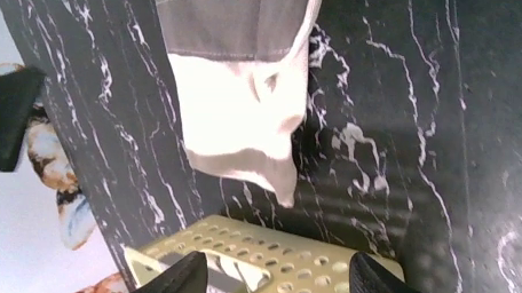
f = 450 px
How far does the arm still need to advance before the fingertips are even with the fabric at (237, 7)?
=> 15.9 cm
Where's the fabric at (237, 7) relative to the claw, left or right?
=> left
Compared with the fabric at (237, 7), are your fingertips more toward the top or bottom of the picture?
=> bottom
